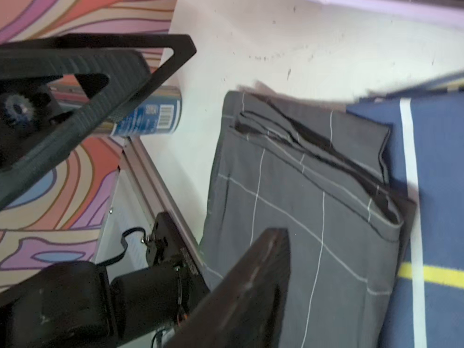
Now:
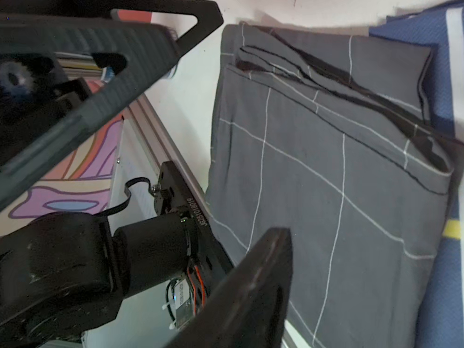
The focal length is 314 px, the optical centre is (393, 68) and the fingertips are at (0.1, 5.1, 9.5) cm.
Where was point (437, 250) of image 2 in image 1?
[393, 288]
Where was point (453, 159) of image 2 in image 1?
[403, 214]
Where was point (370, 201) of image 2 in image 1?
[342, 248]
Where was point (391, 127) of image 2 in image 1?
[359, 187]
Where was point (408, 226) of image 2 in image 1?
[371, 269]
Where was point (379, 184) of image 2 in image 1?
[349, 234]
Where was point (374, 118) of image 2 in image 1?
[346, 179]
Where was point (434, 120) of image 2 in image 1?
[392, 182]
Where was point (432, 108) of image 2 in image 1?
[390, 173]
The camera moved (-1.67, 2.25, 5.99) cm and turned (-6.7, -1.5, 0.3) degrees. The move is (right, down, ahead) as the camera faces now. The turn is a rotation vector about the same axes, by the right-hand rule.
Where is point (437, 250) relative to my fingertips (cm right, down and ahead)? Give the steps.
Match in image 1: (393, 288)
Lens distortion: small
Corrected for the turn = (393, 288) rotated by (6.7, 1.5, -0.3) degrees = (402, 237)
Parallax in x = 402 − 437 = -35 px
Pixels from centre = 402 − 393 = 9 px
Depth = (focal length × move right − pixels from centre × move ahead) / parallax = (314 × (-1.67) − 9 × 5.99) / (-35) = (-524.38 − 53.91) / (-35) = -578.29 / (-35) = 16.5 cm
Right of the camera ≈ 2.3 cm
Down from the camera ≈ 8.9 cm
Offset = (right, down, depth) − fingertips = (2.3, 8.9, 16.5) − (0.1, 5.1, 9.5) = (2.2, 3.8, 7.0) cm
Is that point where the fingertips would close? no
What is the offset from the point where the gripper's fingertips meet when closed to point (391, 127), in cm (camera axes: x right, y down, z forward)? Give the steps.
Match in image 1: (359, 187)
Lens distortion: small
Corrected for the turn = (359, 187) rotated by (6.7, 1.5, -0.3) degrees = (369, 147)
Parallax in x = 369 − 391 = -22 px
Pixels from centre = 369 − 393 = -24 px
Depth = (focal length × move right − pixels from centre × move ahead) / parallax = (314 × (-1.67) − (-24) × 5.99) / (-22) = (-524.38 − (-143.76)) / (-22) = -380.62 / (-22) = 17.3 cm
Right of the camera ≈ -0.1 cm
Down from the camera ≈ 3.0 cm
Offset = (right, down, depth) − fingertips = (-0.1, 3.0, 17.3) − (0.1, 5.1, 9.5) = (-0.2, -2.1, 7.8) cm
Is that point where the fingertips would close? no
